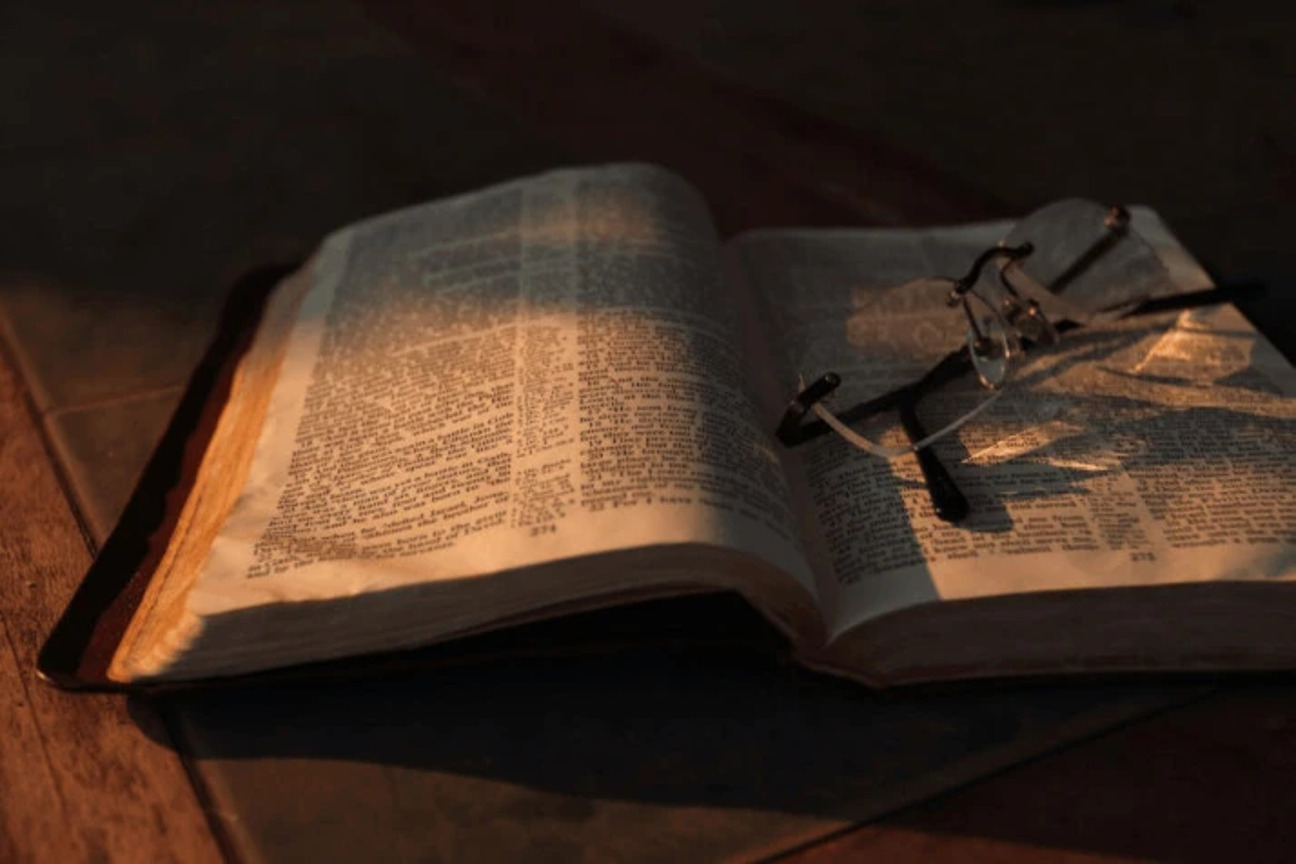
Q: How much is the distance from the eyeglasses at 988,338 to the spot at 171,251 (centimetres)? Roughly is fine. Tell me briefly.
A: It comes to 28 cm.
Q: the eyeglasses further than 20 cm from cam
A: Yep
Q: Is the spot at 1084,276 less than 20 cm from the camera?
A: Nope
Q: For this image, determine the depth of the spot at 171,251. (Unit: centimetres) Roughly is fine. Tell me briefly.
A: It's 46 cm away.
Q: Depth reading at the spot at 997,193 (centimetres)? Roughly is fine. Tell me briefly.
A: 49 cm, roughly.
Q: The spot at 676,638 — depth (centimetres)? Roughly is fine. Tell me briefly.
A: Depth: 29 cm.
